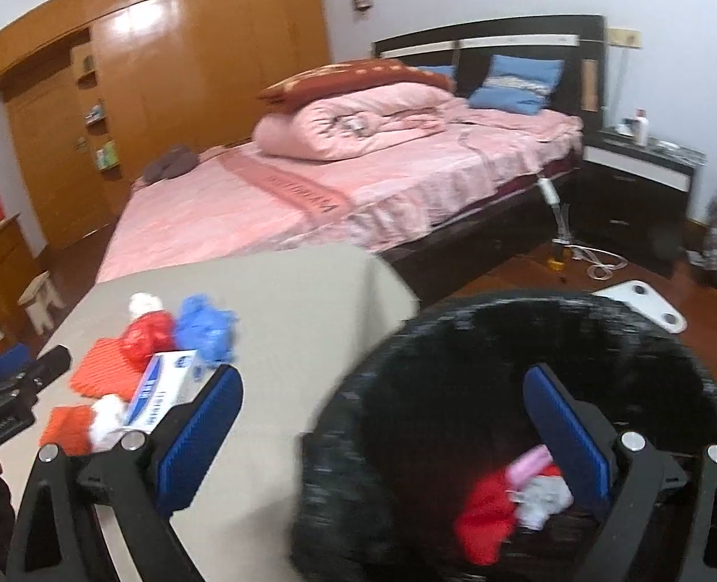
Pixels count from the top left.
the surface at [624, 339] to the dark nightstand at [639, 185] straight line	111 cm
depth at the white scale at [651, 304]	87 cm
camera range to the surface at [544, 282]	112 cm
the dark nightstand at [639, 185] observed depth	92 cm
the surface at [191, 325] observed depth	34 cm
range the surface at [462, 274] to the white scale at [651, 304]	69 cm
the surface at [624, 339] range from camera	25 cm
